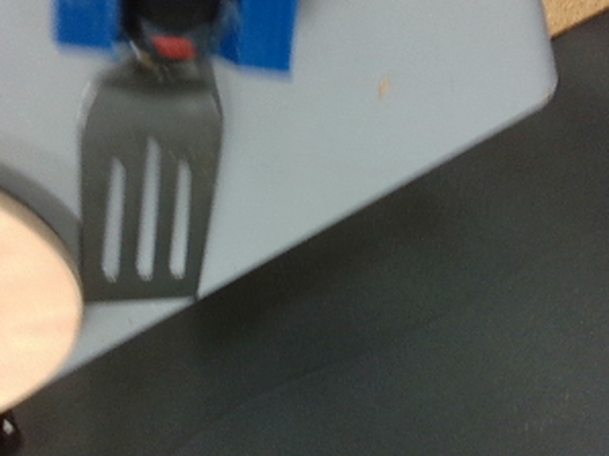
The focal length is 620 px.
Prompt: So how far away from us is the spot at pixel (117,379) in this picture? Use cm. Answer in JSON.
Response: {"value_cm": 46.2}

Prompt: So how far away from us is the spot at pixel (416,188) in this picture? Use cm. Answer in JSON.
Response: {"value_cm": 45.8}

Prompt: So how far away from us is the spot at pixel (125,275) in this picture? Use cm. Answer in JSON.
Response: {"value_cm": 22.9}

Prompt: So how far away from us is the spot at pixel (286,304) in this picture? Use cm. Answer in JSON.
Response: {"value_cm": 43.4}

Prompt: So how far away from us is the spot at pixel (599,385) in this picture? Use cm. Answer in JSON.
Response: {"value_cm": 31.3}

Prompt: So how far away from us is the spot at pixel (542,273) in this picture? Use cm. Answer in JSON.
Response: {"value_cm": 36.7}

